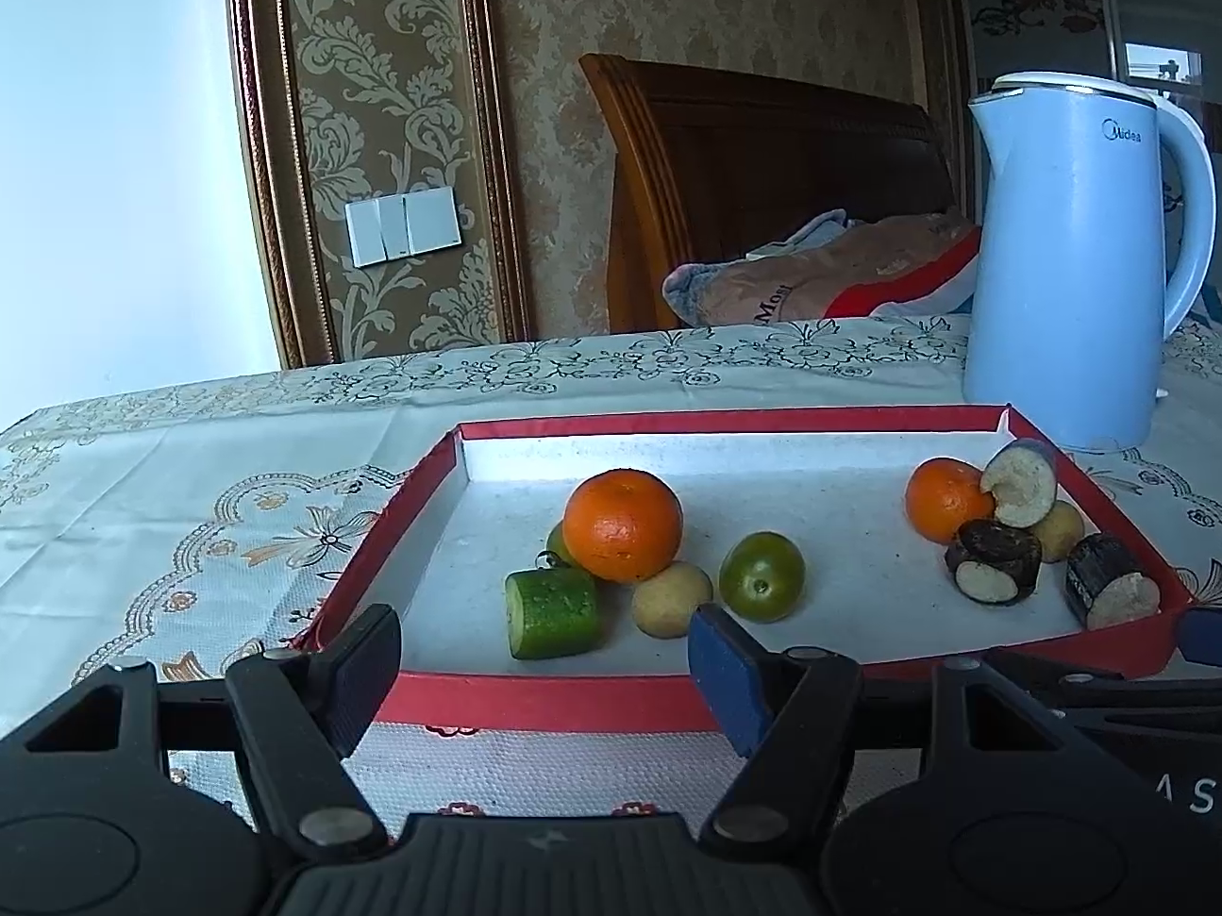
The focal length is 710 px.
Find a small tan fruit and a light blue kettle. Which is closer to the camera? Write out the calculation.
Small tan fruit: pixel (665, 597), depth ≈ 25.0 cm
Light blue kettle: pixel (1074, 299), depth ≈ 33.1 cm
Depths: 25.0 < 33.1
Answer: small tan fruit
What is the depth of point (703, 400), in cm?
47.3
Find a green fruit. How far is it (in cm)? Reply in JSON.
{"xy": [760, 580], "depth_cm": 24.6}
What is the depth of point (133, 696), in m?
0.080
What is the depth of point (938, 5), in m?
2.224
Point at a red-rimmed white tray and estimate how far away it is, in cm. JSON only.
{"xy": [823, 478], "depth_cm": 35.0}
